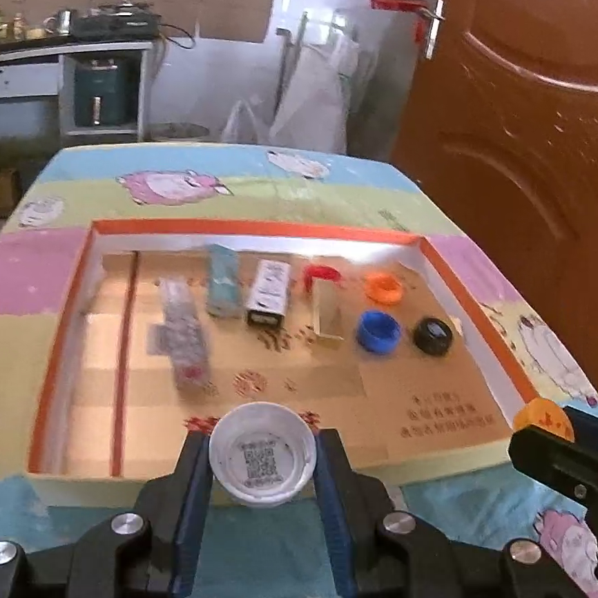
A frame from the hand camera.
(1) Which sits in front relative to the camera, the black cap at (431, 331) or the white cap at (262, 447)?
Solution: The white cap.
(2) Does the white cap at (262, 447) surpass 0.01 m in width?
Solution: Yes.
